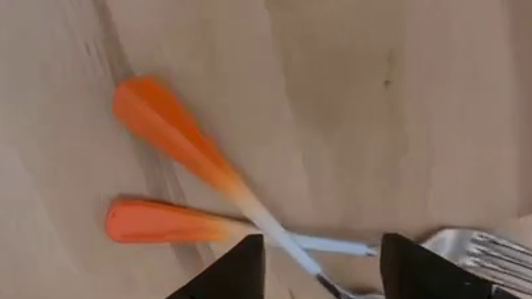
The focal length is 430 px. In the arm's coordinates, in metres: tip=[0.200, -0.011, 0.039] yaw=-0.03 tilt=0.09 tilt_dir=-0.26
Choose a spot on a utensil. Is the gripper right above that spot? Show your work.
Utensil: at (142, 219)
Spot straight below the gripper: (304, 173)
Offset right in the image: about -0.060 m
Offset up in the image: about -0.013 m
Image right, in the arm's axes = (cos(yaw), sin(yaw)) = (cos(-0.03), sin(-0.03)) = (1.000, -0.030)
Image up, in the arm's axes = (-sin(yaw), cos(yaw)) = (0.030, 1.000)
Move = offset right * image right + offset up * image up = -0.060 * (1.000, -0.030) + (-0.013) * (0.030, 1.000) = (-0.060, -0.011) m
Goal = tip + move = (0.200, -0.011) + (-0.060, -0.011) = (0.140, -0.022) m
Length of the move = sqrt((-0.060)^2 + (-0.011)^2) = 0.061 m
Lined up (within 0.02 m)? 0.061 >= 0.02, so no
